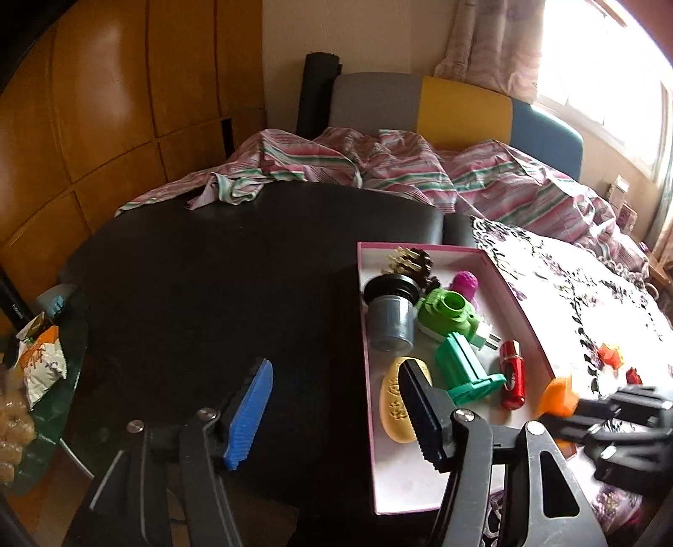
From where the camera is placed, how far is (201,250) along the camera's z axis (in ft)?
1.27

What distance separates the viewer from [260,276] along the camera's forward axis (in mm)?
341

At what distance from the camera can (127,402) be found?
19.6cm

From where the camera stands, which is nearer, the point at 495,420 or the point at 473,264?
the point at 495,420

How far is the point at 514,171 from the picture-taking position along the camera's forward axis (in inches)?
23.27

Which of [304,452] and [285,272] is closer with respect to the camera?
[304,452]

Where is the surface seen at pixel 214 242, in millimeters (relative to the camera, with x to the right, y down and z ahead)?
(-206, -88, 405)

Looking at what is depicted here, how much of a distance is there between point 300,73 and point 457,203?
1.14m

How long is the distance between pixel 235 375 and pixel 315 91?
1.23 meters

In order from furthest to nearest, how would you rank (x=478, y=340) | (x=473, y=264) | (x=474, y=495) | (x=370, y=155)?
(x=370, y=155)
(x=473, y=264)
(x=478, y=340)
(x=474, y=495)

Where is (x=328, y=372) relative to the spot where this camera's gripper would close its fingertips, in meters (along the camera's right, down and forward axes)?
(-0.005, 0.039, 0.108)

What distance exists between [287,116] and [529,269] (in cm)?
143.1

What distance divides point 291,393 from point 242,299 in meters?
0.14

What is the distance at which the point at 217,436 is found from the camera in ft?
0.22

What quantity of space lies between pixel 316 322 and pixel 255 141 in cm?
66.5

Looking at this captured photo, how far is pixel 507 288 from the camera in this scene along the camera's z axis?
273 mm

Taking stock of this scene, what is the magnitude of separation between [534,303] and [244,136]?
1.41m

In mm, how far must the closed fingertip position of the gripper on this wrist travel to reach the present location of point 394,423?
85

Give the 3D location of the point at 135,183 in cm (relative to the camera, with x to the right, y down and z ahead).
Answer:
(-71.6, -40.0, 66.1)

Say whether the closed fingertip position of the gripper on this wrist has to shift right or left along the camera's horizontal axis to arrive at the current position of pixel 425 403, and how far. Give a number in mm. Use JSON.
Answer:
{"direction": "right", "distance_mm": 33}

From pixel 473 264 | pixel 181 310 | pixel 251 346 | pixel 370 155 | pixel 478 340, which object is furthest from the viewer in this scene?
pixel 370 155

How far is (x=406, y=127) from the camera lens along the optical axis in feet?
2.74

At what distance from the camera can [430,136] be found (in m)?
0.82

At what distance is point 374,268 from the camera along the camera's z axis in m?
0.34

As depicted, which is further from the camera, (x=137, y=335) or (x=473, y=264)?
(x=473, y=264)

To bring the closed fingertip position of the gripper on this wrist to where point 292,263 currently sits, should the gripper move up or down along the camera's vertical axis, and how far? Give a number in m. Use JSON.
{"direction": "up", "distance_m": 0.078}

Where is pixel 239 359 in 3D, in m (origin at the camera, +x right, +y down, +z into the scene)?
(-0.097, 0.067, 0.246)
